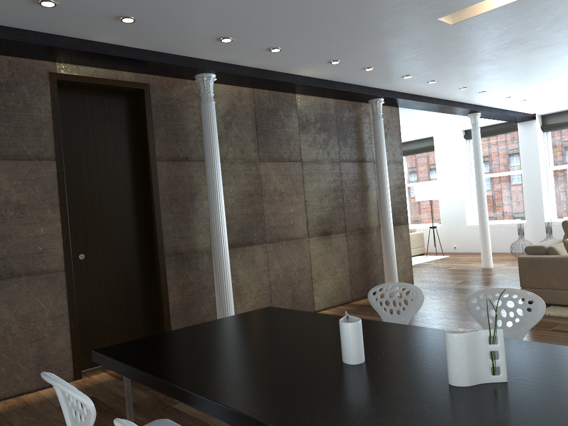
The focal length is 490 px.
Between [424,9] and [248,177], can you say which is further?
[248,177]

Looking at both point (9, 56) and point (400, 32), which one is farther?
point (400, 32)

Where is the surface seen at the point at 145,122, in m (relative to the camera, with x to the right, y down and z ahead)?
(-1.43, -0.94, 5.09)

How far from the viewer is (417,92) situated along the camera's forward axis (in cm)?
747

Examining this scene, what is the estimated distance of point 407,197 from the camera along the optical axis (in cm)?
1352

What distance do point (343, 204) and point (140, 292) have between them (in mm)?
3114

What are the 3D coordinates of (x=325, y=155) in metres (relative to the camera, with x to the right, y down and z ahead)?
(0.57, -0.79, 6.80)

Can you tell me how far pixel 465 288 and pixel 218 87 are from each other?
463 centimetres

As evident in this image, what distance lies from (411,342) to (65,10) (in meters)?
3.37

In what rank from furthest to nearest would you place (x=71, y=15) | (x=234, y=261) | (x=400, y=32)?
(x=234, y=261) > (x=400, y=32) > (x=71, y=15)

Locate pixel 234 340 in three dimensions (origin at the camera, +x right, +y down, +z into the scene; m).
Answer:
(-0.25, 0.64, 2.47)

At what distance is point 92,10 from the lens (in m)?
3.70

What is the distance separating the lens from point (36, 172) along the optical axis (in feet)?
14.2

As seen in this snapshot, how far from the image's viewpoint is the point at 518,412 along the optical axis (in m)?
1.39

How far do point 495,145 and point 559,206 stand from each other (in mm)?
2025

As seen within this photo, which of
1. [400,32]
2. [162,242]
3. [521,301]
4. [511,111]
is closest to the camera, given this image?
[400,32]

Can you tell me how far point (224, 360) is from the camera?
2.15 m

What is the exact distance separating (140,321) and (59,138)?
201 centimetres

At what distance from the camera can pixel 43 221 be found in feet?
14.3

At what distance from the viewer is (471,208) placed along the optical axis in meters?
12.1

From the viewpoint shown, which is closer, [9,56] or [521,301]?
[9,56]

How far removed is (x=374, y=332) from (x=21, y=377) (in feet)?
10.8

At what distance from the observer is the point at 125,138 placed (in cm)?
515
